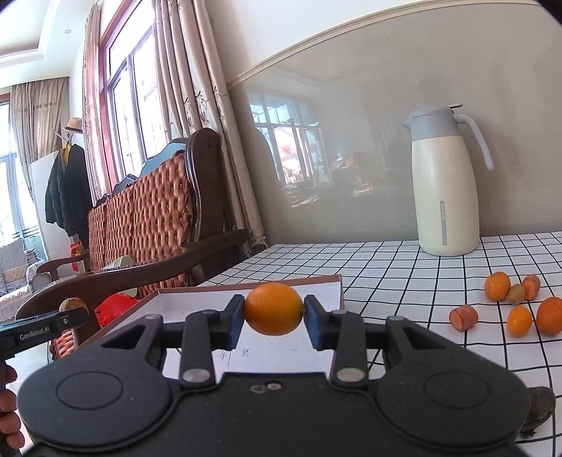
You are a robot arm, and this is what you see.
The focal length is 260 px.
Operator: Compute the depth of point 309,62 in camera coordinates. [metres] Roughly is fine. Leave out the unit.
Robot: 0.58
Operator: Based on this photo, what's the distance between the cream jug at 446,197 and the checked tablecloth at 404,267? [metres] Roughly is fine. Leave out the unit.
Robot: 0.14
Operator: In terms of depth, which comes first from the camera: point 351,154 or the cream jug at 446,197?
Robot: cream jug at 446,197
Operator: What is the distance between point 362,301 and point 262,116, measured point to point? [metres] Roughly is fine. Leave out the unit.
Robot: 0.61
